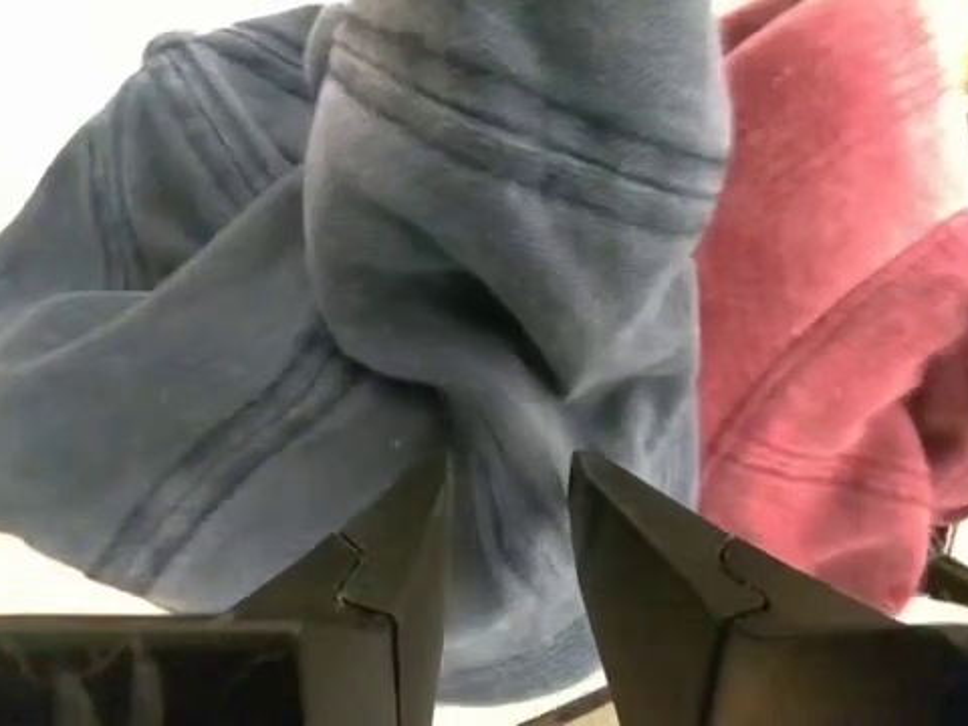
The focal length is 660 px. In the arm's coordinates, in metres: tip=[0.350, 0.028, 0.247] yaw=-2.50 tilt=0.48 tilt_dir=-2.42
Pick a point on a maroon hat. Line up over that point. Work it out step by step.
Maroon hat: pixel (848, 364)
Spot straight below the gripper: (240, 274)
Offset right in the image ~ 0.139 m
Offset up in the image ~ -0.008 m
Image right, in the arm's axes = (cos(yaw), sin(yaw)) = (cos(-2.50), sin(-2.50)) = (-0.801, -0.598)
Image up, in the arm's axes = (-sin(yaw), cos(yaw)) = (0.598, -0.801)
Move = offset right * image right + offset up * image up = 0.139 * (-0.801, -0.598) + (-0.008) * (0.598, -0.801) = (-0.116, -0.077) m
Target = tip + move = (0.350, 0.028) + (-0.116, -0.077) = (0.234, -0.049) m
Length of the move = sqrt((-0.116)**2 + (-0.077)**2) = 0.139 m
Lined up already (within 0.02 m)? 0.139 >= 0.02, so no
